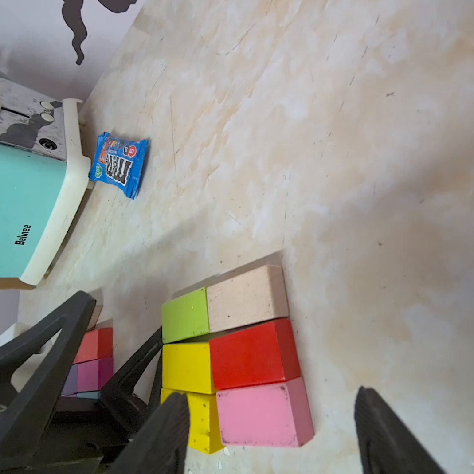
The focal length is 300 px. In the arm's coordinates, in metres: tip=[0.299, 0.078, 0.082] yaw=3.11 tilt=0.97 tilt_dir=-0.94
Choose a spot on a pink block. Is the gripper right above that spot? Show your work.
Pink block: pixel (264, 414)
Where the gripper would land: (369, 375)
Offset right in the image ≈ -0.057 m
Offset up in the image ≈ -0.023 m
Image right, in the arm's axes = (cos(yaw), sin(yaw)) = (cos(3.11), sin(3.11)) = (-1.000, 0.032)
Image up, in the arm's axes = (-sin(yaw), cos(yaw)) = (-0.032, -1.000)
Move = offset right × image right + offset up × image up = -0.057 × (-1.000, 0.032) + (-0.023) × (-0.032, -1.000) = (0.058, 0.021) m
Target = tip + move = (0.299, 0.078) + (0.058, 0.021) = (0.357, 0.099) m
Length of the move = √(0.058² + 0.021²) = 0.062 m
Lined up (within 0.02 m)? 0.062 ≥ 0.02, so no
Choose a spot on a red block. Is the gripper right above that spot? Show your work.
Red block: pixel (252, 356)
Where the gripper would land: (369, 375)
Offset right in the image ≈ -0.066 m
Offset up in the image ≈ 0.005 m
Image right, in the arm's axes = (cos(yaw), sin(yaw)) = (cos(3.11), sin(3.11)) = (-1.000, 0.032)
Image up, in the arm's axes = (-sin(yaw), cos(yaw)) = (-0.032, -1.000)
Move = offset right × image right + offset up × image up = -0.066 × (-1.000, 0.032) + 0.005 × (-0.032, -1.000) = (0.066, -0.007) m
Target = tip + move = (0.299, 0.078) + (0.066, -0.007) = (0.365, 0.071) m
Length of the move = √(0.066² + (-0.007)²) = 0.066 m
Lined up (within 0.02 m)? 0.066 ≥ 0.02, so no
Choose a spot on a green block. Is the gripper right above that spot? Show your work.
Green block: pixel (184, 312)
Where the gripper would land: (369, 375)
Offset right in the image ≈ -0.140 m
Offset up in the image ≈ 0.030 m
Image right, in the arm's axes = (cos(yaw), sin(yaw)) = (cos(3.11), sin(3.11)) = (-1.000, 0.032)
Image up, in the arm's axes = (-sin(yaw), cos(yaw)) = (-0.032, -1.000)
Move = offset right × image right + offset up × image up = -0.140 × (-1.000, 0.032) + 0.030 × (-0.032, -1.000) = (0.139, -0.034) m
Target = tip + move = (0.299, 0.078) + (0.139, -0.034) = (0.438, 0.044) m
Length of the move = √(0.139² + (-0.034)²) = 0.143 m
Lined up (within 0.02 m)? 0.143 ≥ 0.02, so no
